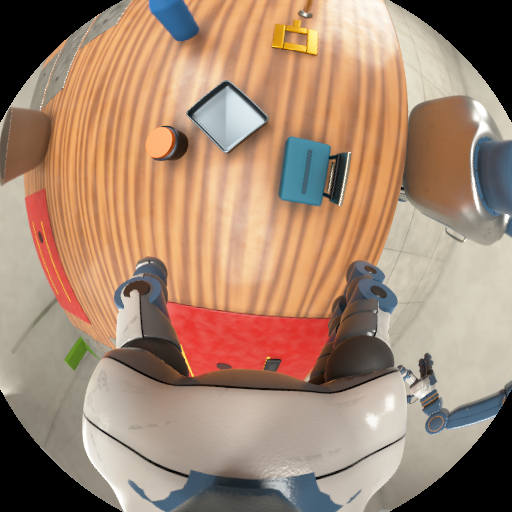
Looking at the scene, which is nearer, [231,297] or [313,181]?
[313,181]

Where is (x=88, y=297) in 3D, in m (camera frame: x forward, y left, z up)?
(0.530, 0.788, -0.195)

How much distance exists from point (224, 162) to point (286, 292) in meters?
0.349

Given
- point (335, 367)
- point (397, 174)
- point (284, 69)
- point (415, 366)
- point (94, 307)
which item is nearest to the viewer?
point (335, 367)

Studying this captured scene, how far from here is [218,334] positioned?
0.535m

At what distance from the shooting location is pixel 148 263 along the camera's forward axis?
97 millimetres

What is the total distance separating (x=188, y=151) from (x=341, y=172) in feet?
0.970

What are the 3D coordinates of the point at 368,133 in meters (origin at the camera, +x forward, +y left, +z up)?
(0.258, -0.248, 0.270)

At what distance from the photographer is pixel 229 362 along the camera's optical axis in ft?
2.055

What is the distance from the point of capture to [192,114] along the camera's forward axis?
10.04 inches

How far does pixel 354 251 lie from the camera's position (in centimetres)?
39.1

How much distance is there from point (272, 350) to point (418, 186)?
687 mm

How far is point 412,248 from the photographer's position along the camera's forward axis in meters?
1.153

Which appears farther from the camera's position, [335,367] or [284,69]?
[284,69]

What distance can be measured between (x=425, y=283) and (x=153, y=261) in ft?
7.971

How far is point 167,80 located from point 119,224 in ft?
1.285

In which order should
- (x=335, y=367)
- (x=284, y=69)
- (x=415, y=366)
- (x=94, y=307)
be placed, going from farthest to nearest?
(x=415, y=366) > (x=94, y=307) > (x=284, y=69) > (x=335, y=367)

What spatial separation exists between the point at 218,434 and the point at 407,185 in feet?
1.803

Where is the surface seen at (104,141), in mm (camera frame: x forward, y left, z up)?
(262, 402, 304)

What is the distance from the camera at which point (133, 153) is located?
289 millimetres

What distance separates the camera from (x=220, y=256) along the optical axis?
0.408 meters

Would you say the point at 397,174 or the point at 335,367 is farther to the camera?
the point at 397,174

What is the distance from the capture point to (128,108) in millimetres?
230
